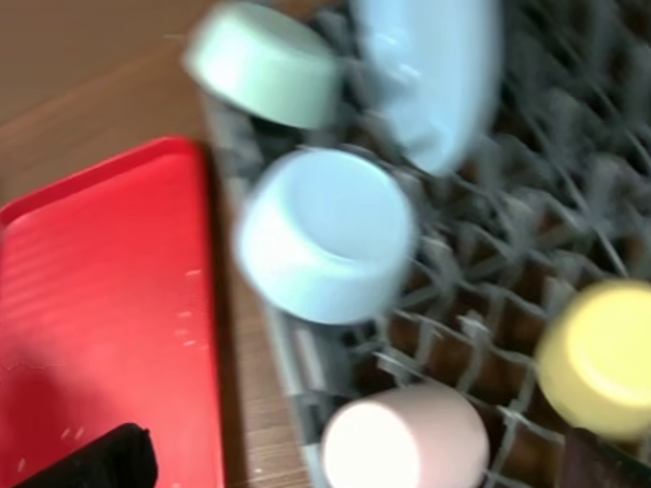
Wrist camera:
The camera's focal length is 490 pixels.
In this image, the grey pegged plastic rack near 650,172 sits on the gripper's right.
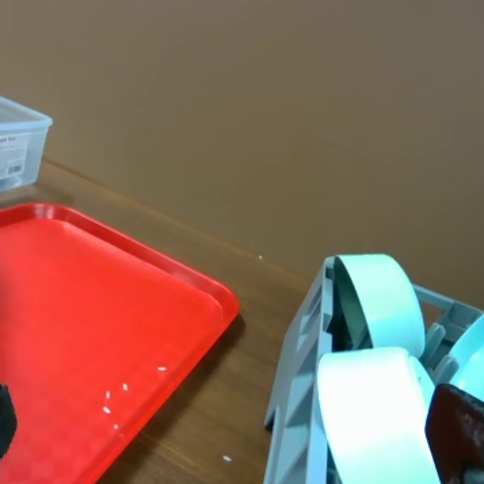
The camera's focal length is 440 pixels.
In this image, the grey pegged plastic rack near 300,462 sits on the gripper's right.
